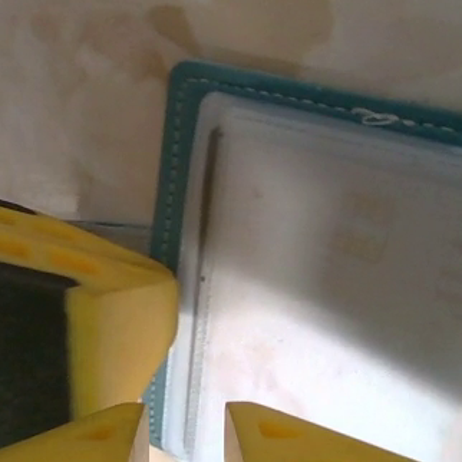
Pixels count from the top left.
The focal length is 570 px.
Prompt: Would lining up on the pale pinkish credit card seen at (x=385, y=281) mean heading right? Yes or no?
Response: Yes.

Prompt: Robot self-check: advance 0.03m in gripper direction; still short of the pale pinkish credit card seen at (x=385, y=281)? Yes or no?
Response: No.

